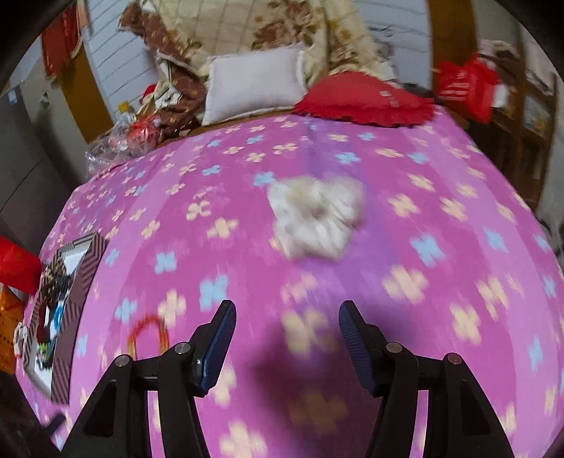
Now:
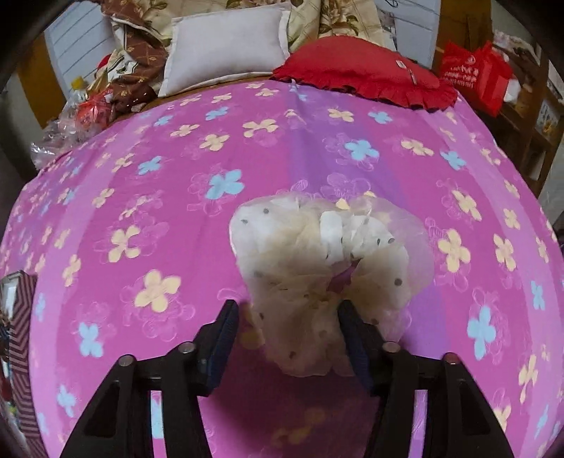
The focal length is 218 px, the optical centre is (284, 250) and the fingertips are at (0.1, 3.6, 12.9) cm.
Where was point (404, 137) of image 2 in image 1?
[381, 148]
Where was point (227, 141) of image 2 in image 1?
[264, 157]
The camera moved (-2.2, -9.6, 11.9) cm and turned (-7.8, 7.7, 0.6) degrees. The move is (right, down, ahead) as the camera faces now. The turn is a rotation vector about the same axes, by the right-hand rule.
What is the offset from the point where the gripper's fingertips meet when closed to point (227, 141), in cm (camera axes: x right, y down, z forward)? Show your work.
Same point in image 1: (264, 157)
Lens distortion: too large to triangulate
Depth by eye ≈ 23.1 cm
Right of the camera ≈ -6.7 cm
Down from the camera ≈ -13.1 cm
From the fingertips = (right, down, depth) - fingertips = (-6.7, -13.1, 23.1) - (0.1, 3.6, 12.9) = (-6.8, -16.7, 10.2) cm
Between the fingers? no
